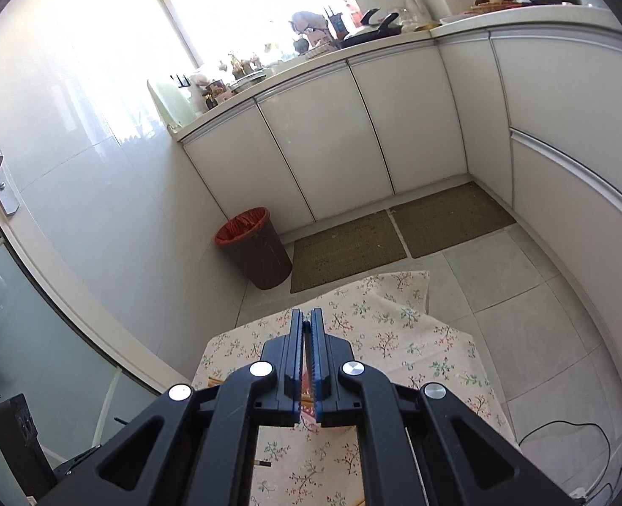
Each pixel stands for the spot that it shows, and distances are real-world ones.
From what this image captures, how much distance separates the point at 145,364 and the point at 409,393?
60.5 cm

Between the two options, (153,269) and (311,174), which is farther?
(311,174)

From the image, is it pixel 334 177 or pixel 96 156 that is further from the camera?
pixel 334 177

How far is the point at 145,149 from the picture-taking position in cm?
78.9

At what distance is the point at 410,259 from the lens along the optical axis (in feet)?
3.113

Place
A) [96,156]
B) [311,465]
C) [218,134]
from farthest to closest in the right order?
[218,134], [96,156], [311,465]

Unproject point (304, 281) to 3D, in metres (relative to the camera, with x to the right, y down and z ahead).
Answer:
(-0.026, 0.122, 1.100)

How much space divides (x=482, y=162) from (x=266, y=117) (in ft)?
3.062

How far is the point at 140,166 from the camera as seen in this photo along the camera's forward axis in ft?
2.466

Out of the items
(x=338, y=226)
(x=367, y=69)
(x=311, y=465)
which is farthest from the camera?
(x=338, y=226)

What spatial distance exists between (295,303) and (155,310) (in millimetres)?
540

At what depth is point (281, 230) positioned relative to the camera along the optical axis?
1.317 m

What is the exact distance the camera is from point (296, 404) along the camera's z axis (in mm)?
70

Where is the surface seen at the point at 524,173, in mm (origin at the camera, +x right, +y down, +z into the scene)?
(695, -258, 604)

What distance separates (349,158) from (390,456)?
3.728 ft

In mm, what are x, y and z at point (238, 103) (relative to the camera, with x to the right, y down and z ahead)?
(-295, -619, 920)

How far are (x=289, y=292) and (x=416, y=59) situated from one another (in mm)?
1133

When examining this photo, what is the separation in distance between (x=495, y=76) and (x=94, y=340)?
1.242 m

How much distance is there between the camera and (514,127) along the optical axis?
0.557m

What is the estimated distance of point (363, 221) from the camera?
1259 mm

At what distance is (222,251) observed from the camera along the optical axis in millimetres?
1149

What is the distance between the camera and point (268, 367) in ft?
0.262
